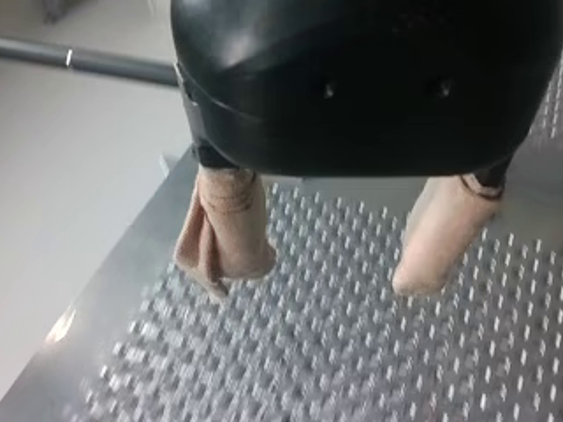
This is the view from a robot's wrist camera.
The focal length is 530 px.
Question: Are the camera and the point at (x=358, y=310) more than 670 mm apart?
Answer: no

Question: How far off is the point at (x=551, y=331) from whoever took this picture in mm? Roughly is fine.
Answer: 355 mm

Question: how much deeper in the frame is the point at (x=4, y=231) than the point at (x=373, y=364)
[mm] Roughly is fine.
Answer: 1156 mm

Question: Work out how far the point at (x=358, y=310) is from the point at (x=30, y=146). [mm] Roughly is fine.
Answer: 1625 mm

